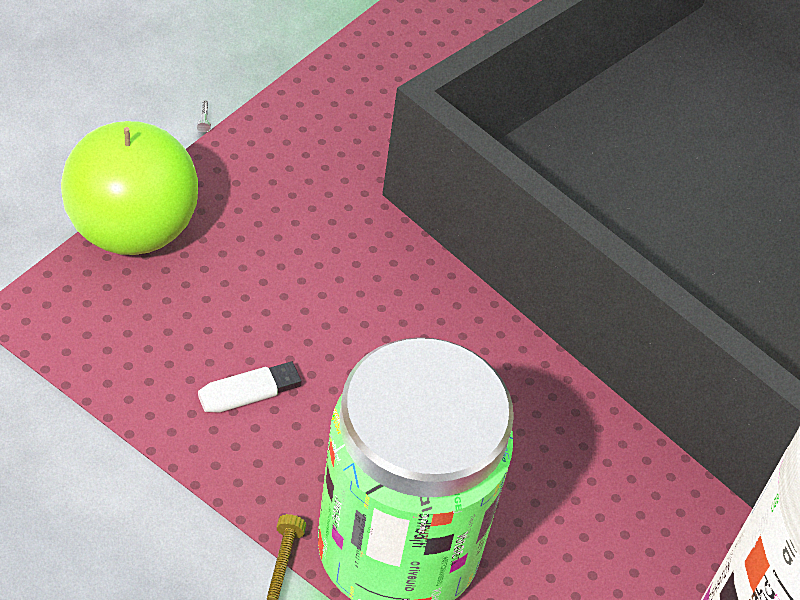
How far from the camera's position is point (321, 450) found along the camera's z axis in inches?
25.95

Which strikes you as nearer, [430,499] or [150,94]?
[430,499]

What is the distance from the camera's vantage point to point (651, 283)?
64.0 cm

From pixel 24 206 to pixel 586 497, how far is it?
1.005ft

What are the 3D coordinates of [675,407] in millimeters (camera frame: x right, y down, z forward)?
(123, 48, 667)

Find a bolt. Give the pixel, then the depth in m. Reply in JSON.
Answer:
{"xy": [288, 532], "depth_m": 0.623}

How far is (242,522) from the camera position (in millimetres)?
633

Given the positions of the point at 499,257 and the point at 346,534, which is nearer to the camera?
the point at 346,534

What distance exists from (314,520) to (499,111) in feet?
0.81

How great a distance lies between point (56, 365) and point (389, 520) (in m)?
0.20

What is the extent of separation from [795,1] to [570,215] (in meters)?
0.25

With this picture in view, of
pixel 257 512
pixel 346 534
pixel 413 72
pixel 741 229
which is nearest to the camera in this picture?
pixel 346 534

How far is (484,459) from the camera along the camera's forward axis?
1.758ft

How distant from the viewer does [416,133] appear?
0.71 meters

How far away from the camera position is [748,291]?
2.421 feet

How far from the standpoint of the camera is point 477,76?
28.41 inches

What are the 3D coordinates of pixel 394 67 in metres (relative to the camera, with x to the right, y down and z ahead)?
(-0.003, -0.127, 0.816)

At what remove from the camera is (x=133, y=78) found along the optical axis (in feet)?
2.60
